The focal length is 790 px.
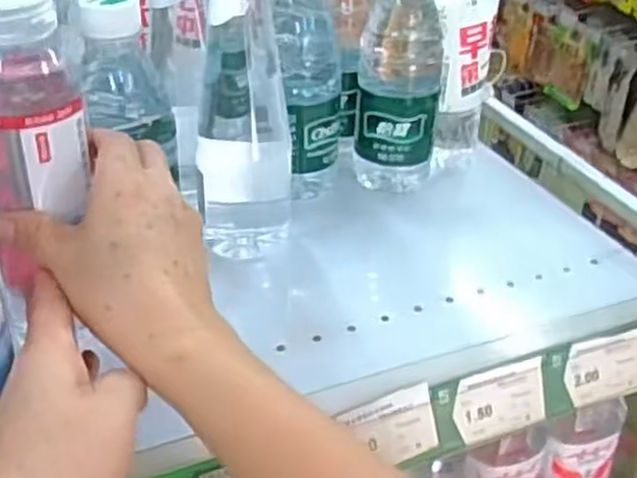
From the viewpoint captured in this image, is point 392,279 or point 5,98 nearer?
point 5,98

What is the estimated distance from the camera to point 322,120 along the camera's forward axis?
1.841ft

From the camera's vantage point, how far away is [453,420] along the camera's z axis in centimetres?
43.4

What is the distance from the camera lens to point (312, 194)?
23.82 inches

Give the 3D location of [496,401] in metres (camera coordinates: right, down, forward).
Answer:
(0.098, 0.090, 0.445)

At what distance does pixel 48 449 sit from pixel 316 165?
0.332m

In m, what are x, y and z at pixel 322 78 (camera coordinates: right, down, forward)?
(0.003, -0.112, 0.548)

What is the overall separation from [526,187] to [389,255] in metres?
0.151

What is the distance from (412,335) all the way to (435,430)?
57mm

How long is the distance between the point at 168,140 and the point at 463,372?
0.214 metres

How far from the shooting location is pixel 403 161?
1.899ft

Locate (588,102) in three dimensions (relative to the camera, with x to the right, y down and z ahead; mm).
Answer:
(773, -393, 2278)

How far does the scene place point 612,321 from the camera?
48.0 centimetres

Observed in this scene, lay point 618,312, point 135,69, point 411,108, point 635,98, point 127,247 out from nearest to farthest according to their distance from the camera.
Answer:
point 127,247, point 135,69, point 618,312, point 411,108, point 635,98

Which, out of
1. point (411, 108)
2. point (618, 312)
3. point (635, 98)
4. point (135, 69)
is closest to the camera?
point (135, 69)

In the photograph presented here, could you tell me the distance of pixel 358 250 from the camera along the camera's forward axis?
54.4 cm

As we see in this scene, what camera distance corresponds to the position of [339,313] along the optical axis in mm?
483

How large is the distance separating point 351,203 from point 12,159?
0.276m

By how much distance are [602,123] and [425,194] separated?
1.808 metres

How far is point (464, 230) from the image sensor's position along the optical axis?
570 mm

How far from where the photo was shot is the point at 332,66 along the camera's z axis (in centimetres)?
54.8

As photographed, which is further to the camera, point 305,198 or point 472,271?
point 305,198
